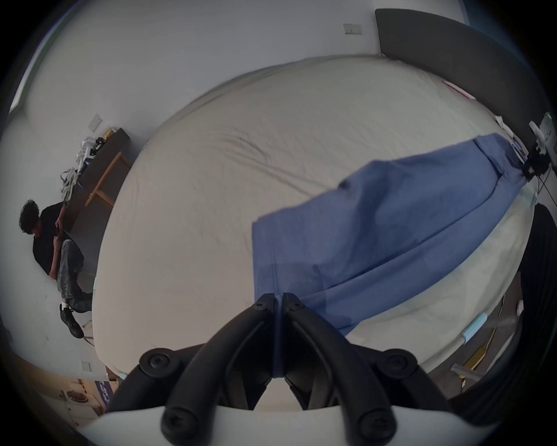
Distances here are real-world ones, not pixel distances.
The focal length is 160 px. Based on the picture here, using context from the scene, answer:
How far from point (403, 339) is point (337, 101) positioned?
1.656ft

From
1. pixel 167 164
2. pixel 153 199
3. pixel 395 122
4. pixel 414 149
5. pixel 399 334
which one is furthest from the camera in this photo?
pixel 167 164

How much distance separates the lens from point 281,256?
0.599 feet

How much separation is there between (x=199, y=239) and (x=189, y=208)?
0.083 meters

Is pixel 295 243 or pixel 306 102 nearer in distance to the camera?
pixel 295 243

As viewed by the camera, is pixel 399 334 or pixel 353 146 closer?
pixel 399 334

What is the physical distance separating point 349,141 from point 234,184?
8.77 inches

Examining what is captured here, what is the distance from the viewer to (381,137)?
24.4cm

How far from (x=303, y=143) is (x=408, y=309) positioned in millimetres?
304

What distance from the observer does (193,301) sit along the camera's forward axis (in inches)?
7.84

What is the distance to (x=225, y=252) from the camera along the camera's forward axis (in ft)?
0.725

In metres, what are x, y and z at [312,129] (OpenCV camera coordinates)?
(0.068, -0.193, 0.300)

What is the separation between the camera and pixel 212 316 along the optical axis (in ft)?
0.602

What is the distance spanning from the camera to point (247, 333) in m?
0.065

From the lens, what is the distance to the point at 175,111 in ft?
3.016

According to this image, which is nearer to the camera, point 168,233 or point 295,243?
point 295,243

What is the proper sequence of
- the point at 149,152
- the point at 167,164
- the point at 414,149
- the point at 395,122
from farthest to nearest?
1. the point at 149,152
2. the point at 167,164
3. the point at 395,122
4. the point at 414,149

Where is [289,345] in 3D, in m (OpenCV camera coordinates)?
(0.006, 0.070, 0.078)

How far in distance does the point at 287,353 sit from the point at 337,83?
698mm

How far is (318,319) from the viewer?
75 millimetres

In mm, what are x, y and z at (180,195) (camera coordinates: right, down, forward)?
(-219, -63, 322)

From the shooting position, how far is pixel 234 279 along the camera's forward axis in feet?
0.655

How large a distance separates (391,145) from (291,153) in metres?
0.186
